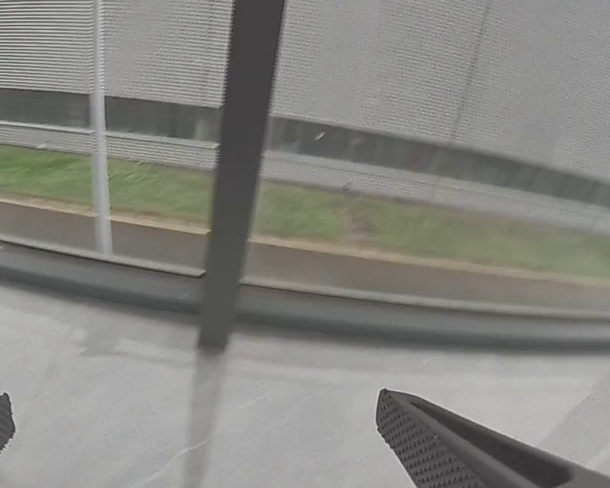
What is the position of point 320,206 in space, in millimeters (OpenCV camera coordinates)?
(32, -75, 806)

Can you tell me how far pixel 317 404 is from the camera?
2.414ft

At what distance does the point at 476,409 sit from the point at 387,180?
0.510 m

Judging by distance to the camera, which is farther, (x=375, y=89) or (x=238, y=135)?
(x=375, y=89)

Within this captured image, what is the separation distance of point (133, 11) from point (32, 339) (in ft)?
2.164

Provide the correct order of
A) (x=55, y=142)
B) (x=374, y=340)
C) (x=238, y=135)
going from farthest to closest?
(x=374, y=340)
(x=55, y=142)
(x=238, y=135)

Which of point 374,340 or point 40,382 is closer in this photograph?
point 40,382

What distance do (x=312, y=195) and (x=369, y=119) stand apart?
18.5 cm

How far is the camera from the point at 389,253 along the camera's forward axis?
2.921ft

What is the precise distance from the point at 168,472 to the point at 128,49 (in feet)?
2.348

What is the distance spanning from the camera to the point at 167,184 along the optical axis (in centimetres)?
74.3

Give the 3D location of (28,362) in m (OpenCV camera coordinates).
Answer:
(-0.504, 0.241, 0.603)

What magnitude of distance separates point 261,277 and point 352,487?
0.467m

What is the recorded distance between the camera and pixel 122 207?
76.1 cm

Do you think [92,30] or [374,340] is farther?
[374,340]

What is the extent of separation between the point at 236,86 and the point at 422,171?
0.440 metres

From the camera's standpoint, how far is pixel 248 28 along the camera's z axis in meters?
0.445

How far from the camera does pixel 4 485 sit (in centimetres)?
42.6

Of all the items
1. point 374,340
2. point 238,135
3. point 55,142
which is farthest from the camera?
point 374,340

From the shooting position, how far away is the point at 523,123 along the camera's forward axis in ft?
2.428

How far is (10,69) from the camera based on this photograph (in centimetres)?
56.1

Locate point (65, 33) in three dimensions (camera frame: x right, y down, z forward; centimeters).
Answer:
(-40.9, -37.8, 54.6)

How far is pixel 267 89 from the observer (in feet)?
1.621
